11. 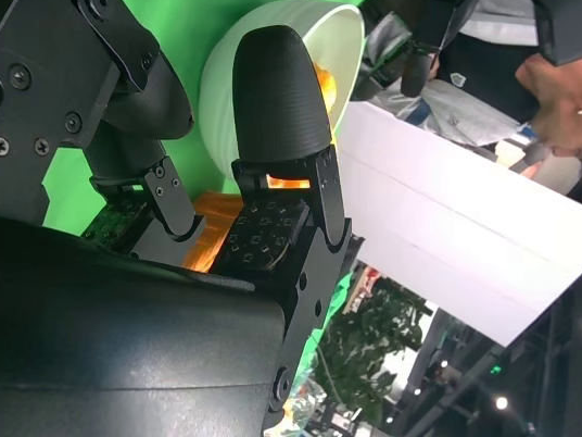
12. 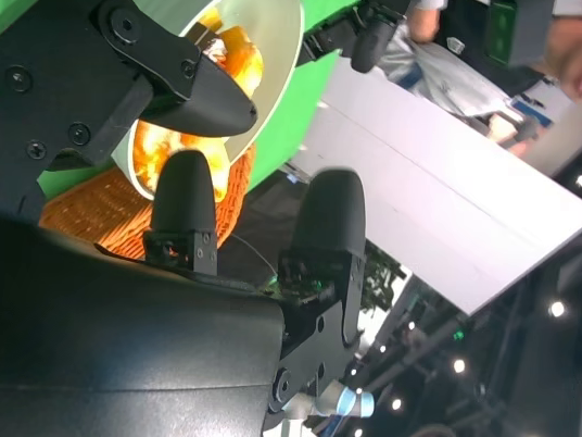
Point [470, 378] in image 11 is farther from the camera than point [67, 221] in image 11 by 15 feet.
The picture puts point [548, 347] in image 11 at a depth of 14 feet.
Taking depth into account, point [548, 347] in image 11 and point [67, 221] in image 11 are 16 feet apart.
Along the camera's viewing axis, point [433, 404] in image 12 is 16 feet out.
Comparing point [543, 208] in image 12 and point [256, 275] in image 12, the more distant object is point [543, 208] in image 12.
